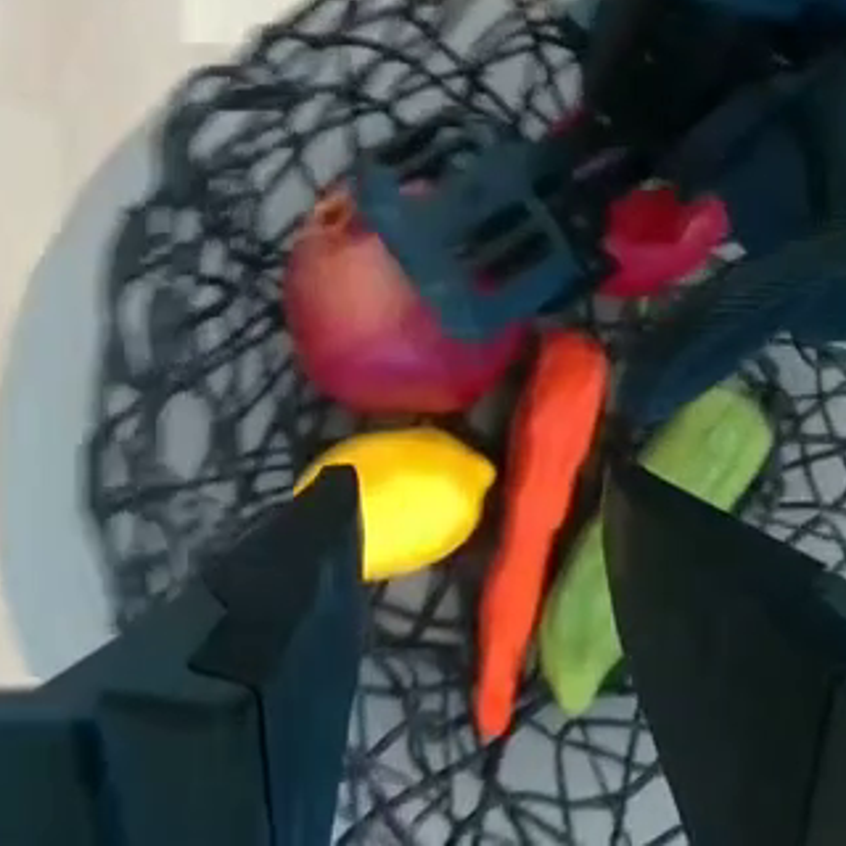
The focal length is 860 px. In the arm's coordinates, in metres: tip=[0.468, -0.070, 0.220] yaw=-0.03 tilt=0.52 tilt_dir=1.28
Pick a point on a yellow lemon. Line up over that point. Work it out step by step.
Yellow lemon: at (397, 500)
Where the gripper would land: (341, 496)
Offset right in the picture ≈ 0.012 m
Offset up in the picture ≈ -0.002 m
Picture right, in the arm's axes = (cos(yaw), sin(yaw)) = (cos(-0.03), sin(-0.03)) = (1.000, -0.030)
Picture up, in the arm's axes = (-sin(yaw), cos(yaw)) = (0.030, 1.000)
Move = offset right × picture right + offset up × picture up = 0.012 × (1.000, -0.030) + (-0.002) × (0.030, 1.000) = (0.012, -0.002) m
New position = tip + move = (0.468, -0.070) + (0.012, -0.002) = (0.480, -0.072) m
Distance to move = √(0.012² + (-0.002)²) = 0.012 m
Lined up already (within 0.02 m)? 0.012 < 0.02, so yes
